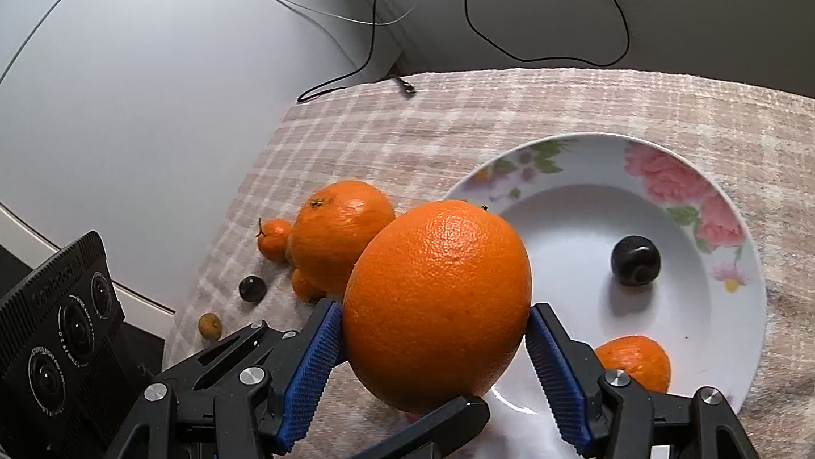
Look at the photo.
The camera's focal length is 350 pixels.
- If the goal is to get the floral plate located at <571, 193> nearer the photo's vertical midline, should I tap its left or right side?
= right
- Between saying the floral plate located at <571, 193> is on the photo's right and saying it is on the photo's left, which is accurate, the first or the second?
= the first
